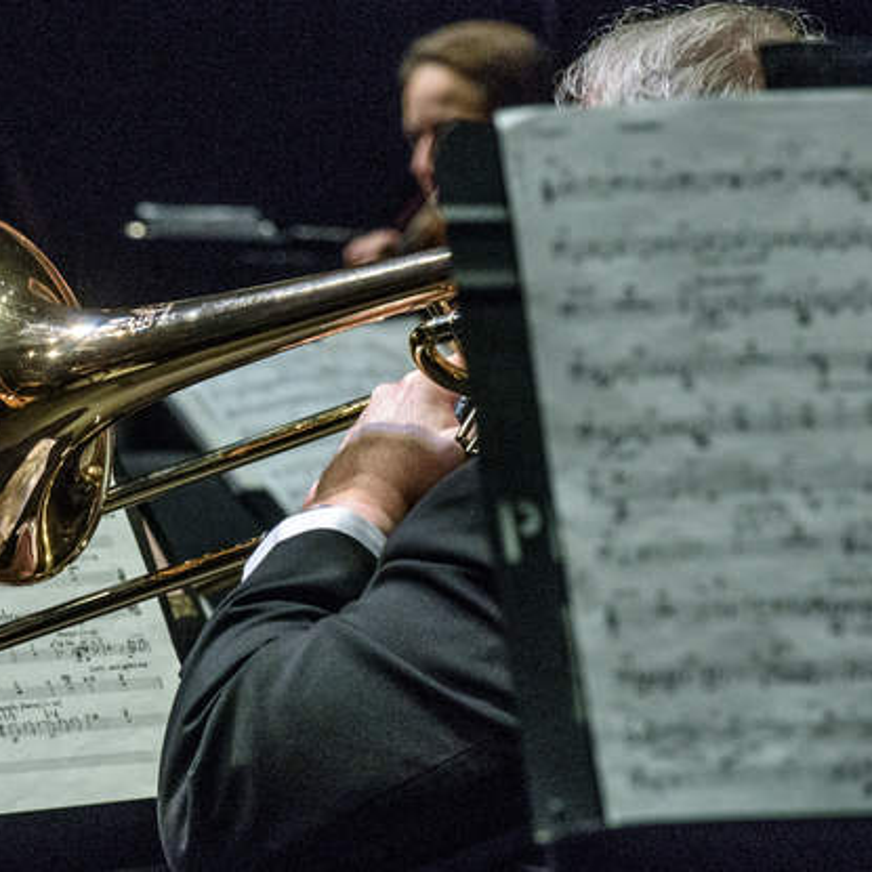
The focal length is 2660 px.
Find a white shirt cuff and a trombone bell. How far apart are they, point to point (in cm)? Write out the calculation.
White shirt cuff: at (318, 522), depth ~ 159.0 cm
Trombone bell: at (32, 385), depth ~ 165.5 cm
Gap across the image ~ 19.4 cm
Depth gap = 165.5 - 159.0 = 6.5 cm
Total distance = sqrt(gap across the image**2 + depth gap**2) = sqrt(19.4**2 + 6.5**2) = 20.5 cm
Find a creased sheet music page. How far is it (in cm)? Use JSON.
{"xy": [795, 459], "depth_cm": 119.5}
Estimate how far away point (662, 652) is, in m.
1.177
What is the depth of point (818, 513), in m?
1.194
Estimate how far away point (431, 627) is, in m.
1.449
